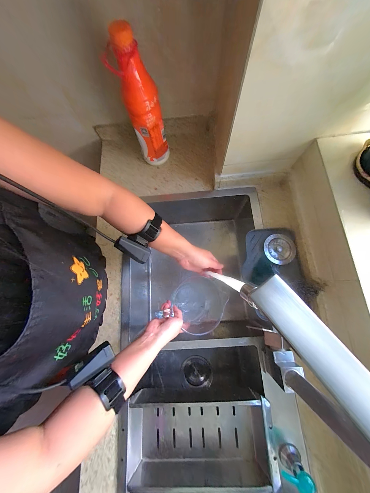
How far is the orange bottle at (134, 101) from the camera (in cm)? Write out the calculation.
Edges: (108, 25), (166, 161)
Actual size ≈ 38.6 cm
Size in pixels = √((166 − 108)² + (161 − 25)²) = 148 px
Focal length ≈ 170 px
Depth = focal length × actual size ÷ size in pixels = 170 × 38.6 ÷ 148 = 44.3 cm
